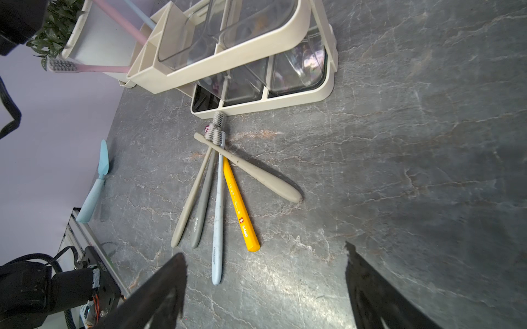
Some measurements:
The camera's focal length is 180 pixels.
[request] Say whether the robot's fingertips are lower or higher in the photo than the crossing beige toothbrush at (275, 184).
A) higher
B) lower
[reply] B
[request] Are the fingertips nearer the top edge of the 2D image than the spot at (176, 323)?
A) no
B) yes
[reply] B
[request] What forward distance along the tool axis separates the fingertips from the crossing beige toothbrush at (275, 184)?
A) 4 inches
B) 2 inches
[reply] A
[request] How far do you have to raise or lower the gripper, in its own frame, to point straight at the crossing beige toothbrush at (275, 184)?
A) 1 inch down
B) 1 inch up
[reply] A
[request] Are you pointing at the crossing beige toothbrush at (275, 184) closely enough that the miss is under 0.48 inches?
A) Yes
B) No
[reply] B
